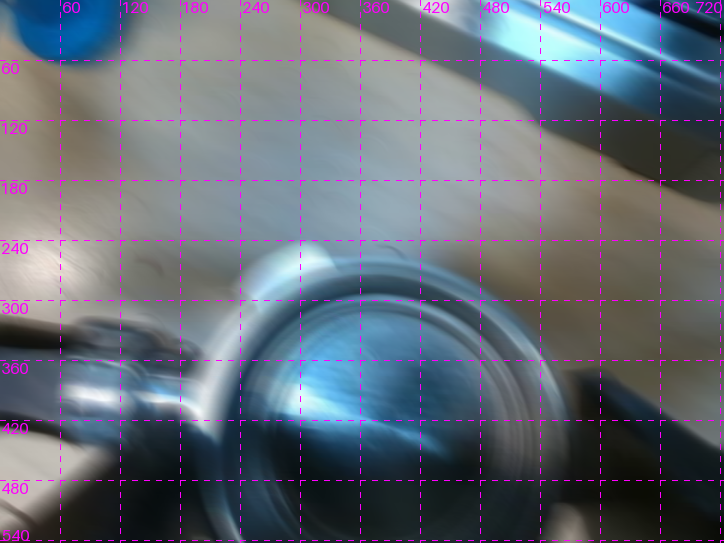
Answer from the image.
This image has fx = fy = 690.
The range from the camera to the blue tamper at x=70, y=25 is 28 cm.
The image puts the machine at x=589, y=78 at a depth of 22 cm.
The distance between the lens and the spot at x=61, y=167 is 30 cm.
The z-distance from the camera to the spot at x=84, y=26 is 28 cm.
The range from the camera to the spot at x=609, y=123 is 23 cm.
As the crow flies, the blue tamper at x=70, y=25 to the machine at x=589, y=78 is 20 cm.
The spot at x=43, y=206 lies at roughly 30 cm from the camera.
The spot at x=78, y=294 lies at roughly 30 cm from the camera.
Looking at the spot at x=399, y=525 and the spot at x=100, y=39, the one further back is the spot at x=100, y=39.
